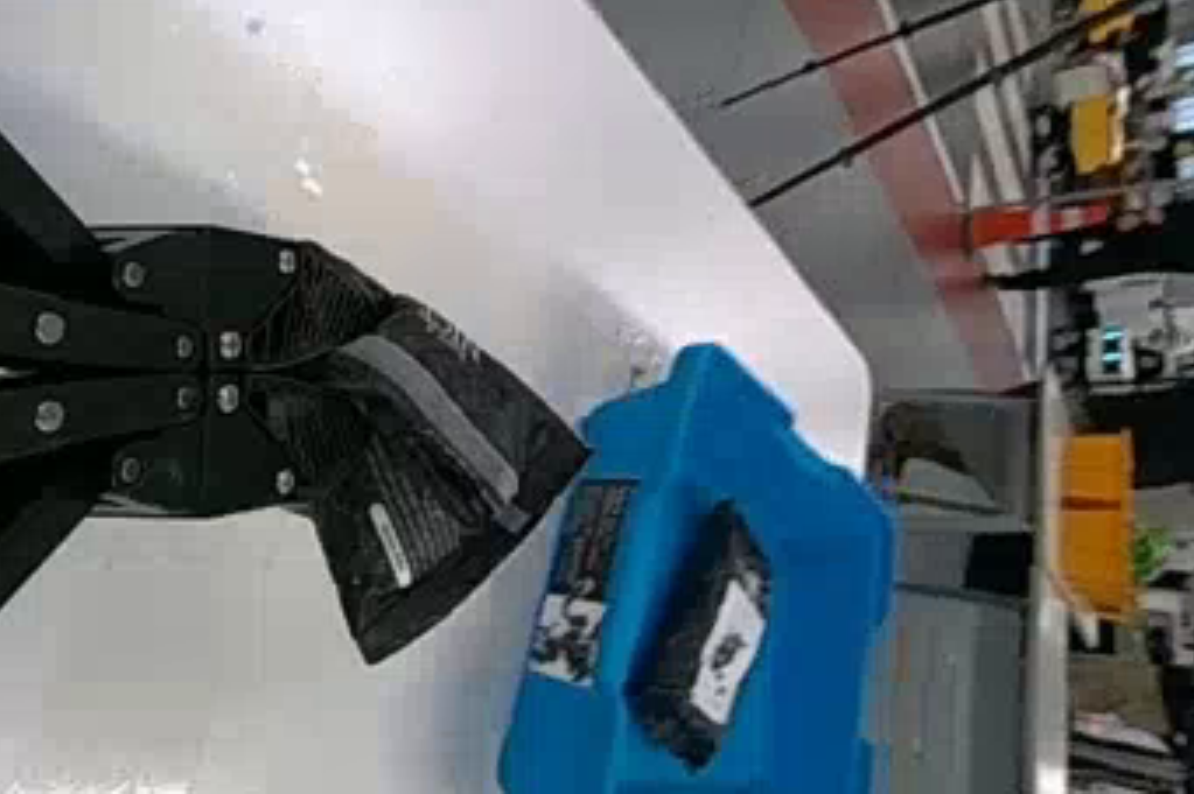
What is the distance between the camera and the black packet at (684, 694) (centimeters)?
The depth is 39.4 centimeters.

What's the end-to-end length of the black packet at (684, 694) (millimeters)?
Roughly 128 millimeters.

